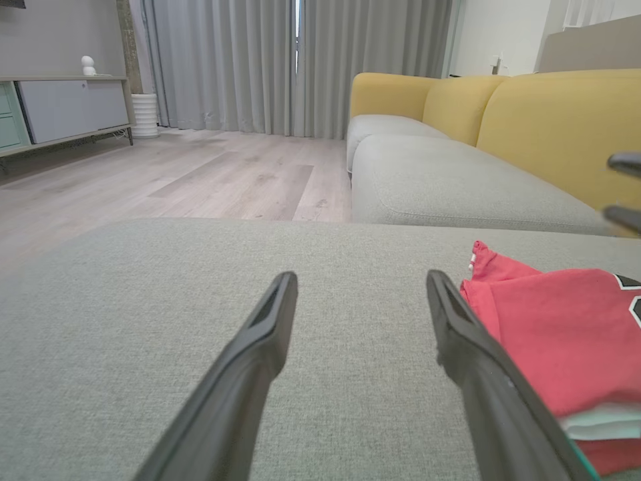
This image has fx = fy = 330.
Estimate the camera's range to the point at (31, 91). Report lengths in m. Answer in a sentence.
The point at (31, 91) sits 1.83 m from the camera.
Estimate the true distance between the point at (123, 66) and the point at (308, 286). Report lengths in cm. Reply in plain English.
Straight-line distance, the point at (123, 66) to the point at (308, 286): 352 cm.
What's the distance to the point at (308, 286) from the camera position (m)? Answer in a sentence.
The distance from the camera to the point at (308, 286) is 0.30 m.
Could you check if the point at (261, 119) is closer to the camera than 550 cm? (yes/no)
yes
